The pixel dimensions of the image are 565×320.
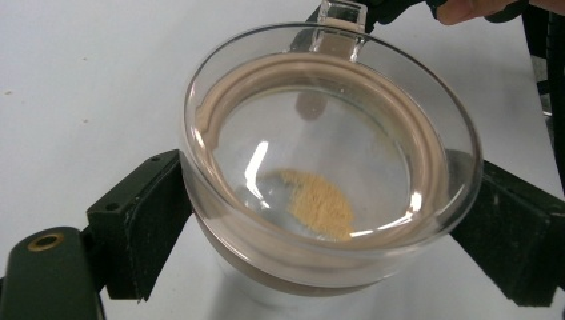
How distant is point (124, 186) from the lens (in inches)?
2.91

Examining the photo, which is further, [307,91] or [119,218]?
[307,91]

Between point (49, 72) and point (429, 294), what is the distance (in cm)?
28.5

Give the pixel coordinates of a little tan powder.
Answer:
(320, 203)

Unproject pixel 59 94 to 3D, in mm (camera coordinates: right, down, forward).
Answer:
(-152, -45, 196)

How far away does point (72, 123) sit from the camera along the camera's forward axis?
0.186 meters

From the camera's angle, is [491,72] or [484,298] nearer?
[484,298]

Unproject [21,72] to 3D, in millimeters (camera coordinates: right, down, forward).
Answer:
(-183, -62, 202)

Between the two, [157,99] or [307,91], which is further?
[157,99]

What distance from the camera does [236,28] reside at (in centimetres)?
24.7

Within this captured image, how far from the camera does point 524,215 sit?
68 millimetres

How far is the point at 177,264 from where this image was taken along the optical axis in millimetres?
150

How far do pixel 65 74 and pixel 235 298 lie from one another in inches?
7.65

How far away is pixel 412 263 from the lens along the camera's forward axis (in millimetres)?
164

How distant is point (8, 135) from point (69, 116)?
34 mm

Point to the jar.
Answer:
(333, 134)

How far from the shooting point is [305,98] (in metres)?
0.096

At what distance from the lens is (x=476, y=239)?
0.270 feet

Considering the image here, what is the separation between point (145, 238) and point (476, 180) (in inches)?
3.45
